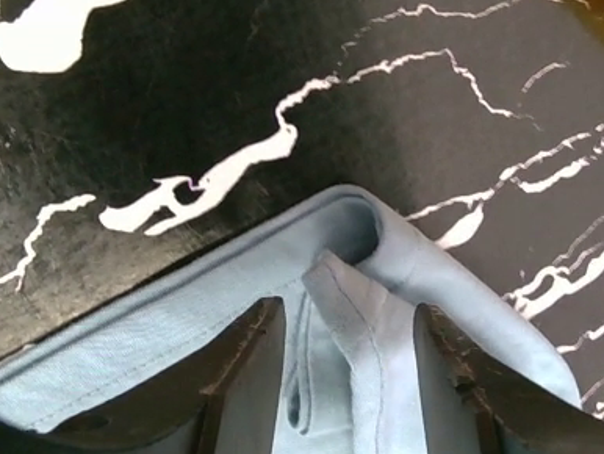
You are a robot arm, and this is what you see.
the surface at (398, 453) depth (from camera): 0.221 meters
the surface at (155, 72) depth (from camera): 0.139 meters
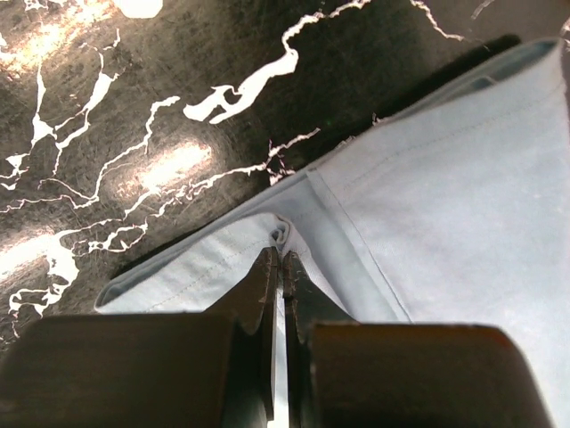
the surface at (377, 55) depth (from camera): 0.141 meters
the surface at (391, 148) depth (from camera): 0.155 meters
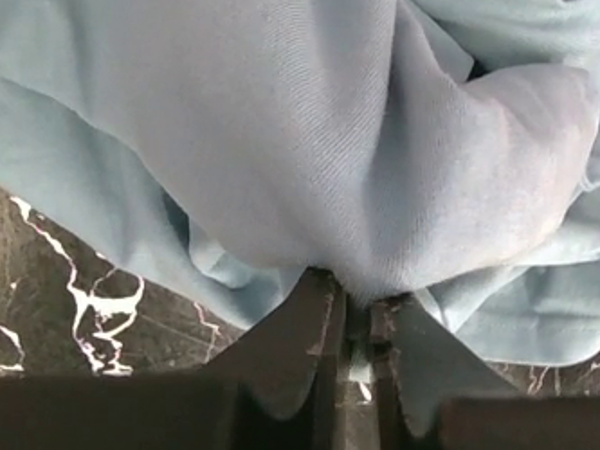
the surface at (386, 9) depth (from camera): 0.148 meters
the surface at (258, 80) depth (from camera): 0.147 meters
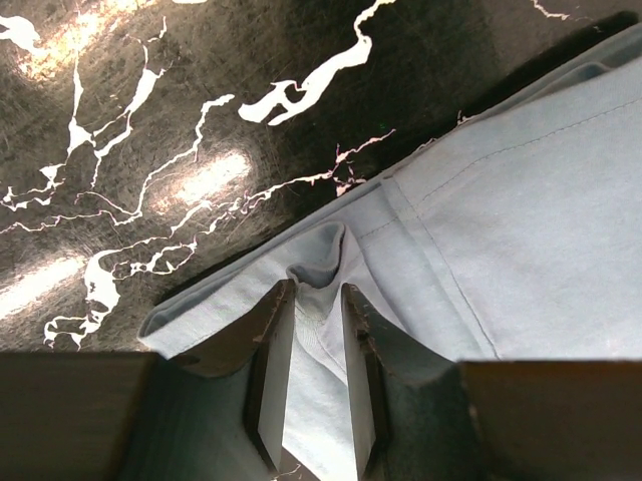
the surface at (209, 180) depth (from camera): 0.155 meters
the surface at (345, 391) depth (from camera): 0.213 meters
